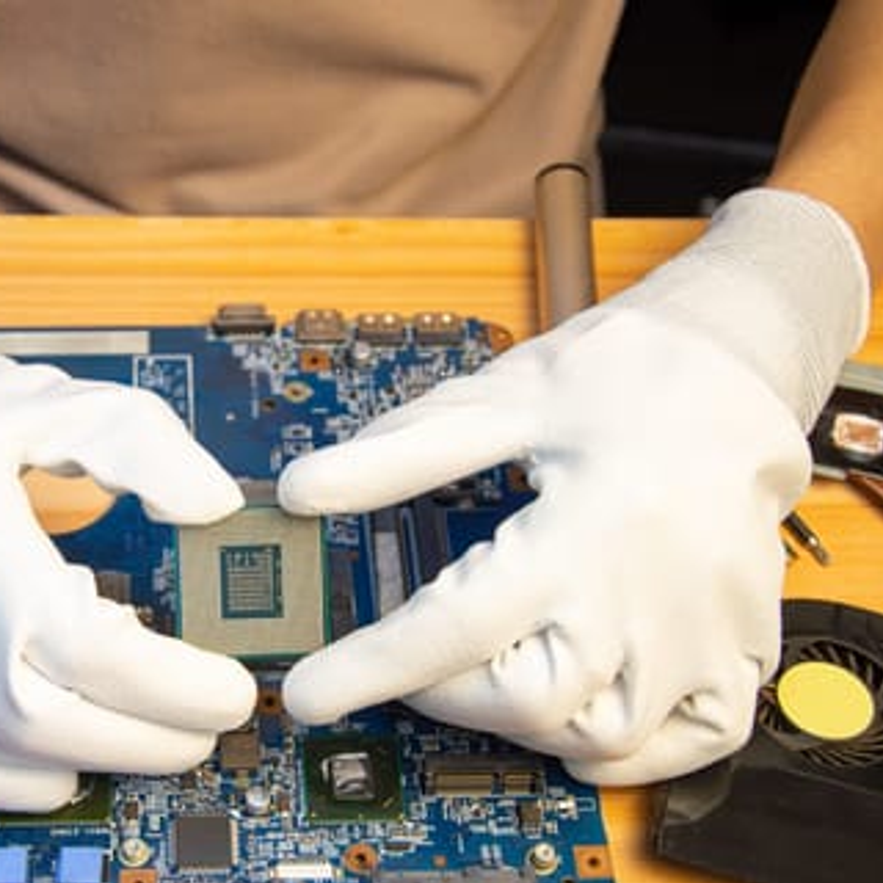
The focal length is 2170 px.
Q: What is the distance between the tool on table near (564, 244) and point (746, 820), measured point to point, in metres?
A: 0.175 m.
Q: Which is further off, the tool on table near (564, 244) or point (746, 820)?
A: The tool on table near (564, 244).
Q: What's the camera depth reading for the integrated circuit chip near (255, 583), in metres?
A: 0.509 m.
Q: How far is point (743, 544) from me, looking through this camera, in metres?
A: 0.502 m.
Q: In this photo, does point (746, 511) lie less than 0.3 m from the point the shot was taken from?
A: No.
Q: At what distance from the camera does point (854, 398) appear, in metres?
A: 0.588 m.
